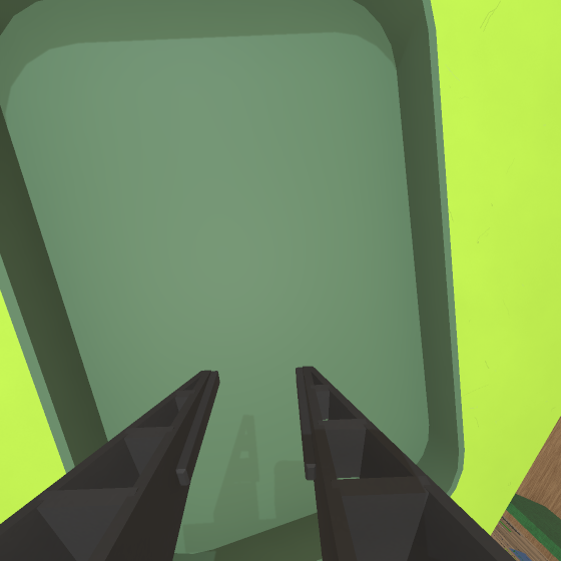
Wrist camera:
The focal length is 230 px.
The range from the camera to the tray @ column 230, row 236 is 12.3 cm.
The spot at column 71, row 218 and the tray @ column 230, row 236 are 7.4 cm apart.
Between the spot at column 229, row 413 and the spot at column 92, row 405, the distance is 7.0 cm.
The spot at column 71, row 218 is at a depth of 11.0 cm.
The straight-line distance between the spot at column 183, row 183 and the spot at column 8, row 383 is 13.3 cm.
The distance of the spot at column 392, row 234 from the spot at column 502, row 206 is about 8.4 cm.
